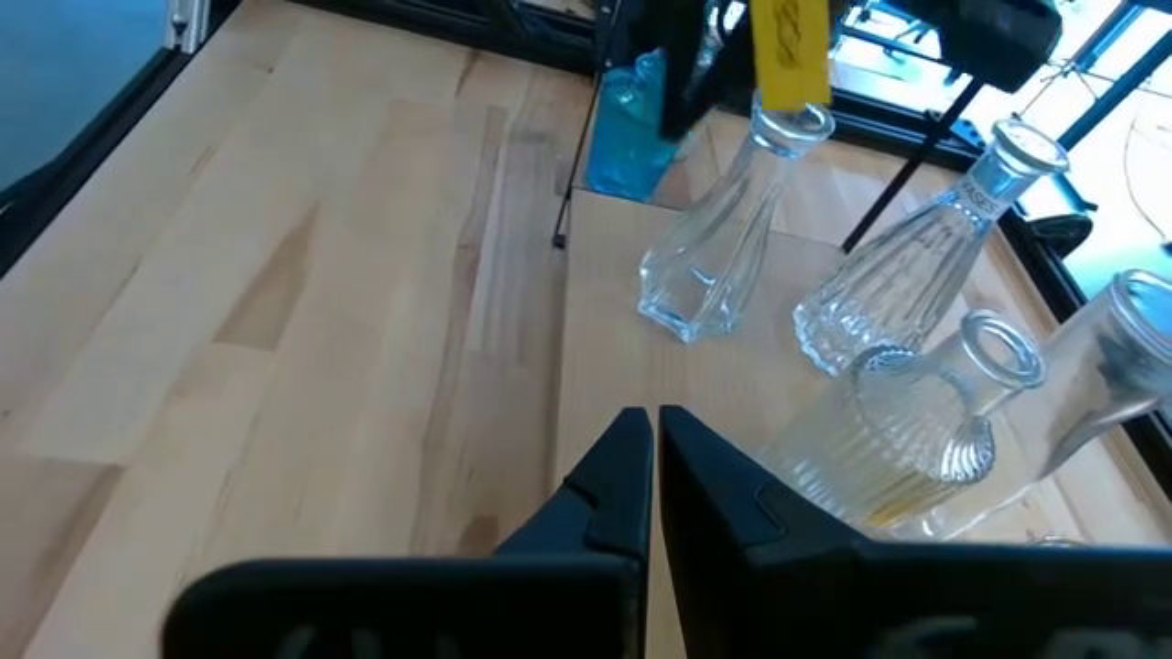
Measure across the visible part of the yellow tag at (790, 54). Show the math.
Real span ≈ 2.1 cm
Edge pixels: (755, 54), (826, 54)
Apparent span = 826 − 755 = 71 px
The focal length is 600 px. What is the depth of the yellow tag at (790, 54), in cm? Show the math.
Distance = focal length × real span ÷ apparent span = 600 × 2.1 ÷ 71 = 17.7 cm
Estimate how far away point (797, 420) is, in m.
0.268
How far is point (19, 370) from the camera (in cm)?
27.1
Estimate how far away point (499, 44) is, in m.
0.541
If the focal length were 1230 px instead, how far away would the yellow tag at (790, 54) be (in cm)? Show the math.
Distance = focal length × real span ÷ apparent span = 1230 × 2.1 ÷ 71 = 36.4 cm
